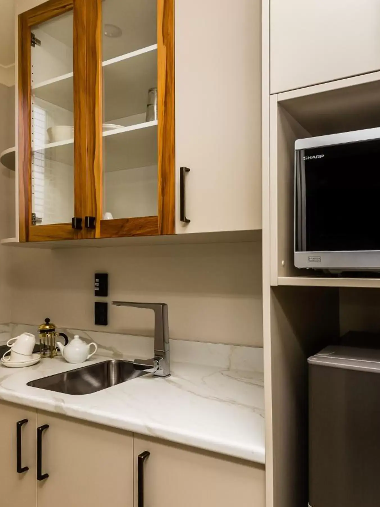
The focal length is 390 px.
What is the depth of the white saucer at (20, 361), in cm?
170.2
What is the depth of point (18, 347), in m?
1.74
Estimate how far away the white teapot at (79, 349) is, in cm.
176.9
